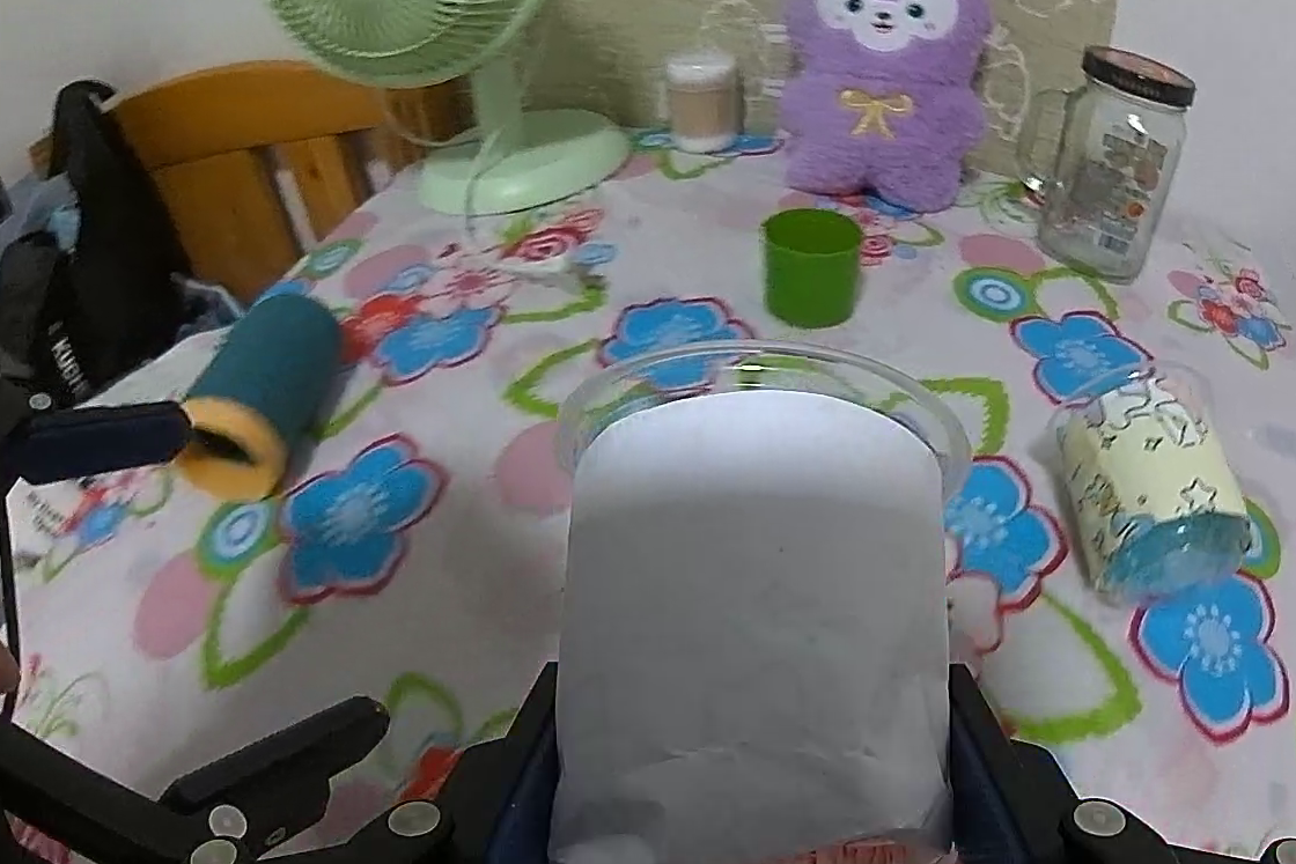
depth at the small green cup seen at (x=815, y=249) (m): 0.37
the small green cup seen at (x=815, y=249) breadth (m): 0.05
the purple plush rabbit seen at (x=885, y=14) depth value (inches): 15
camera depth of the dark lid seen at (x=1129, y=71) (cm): 31
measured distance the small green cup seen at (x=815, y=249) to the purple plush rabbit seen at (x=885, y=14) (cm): 18
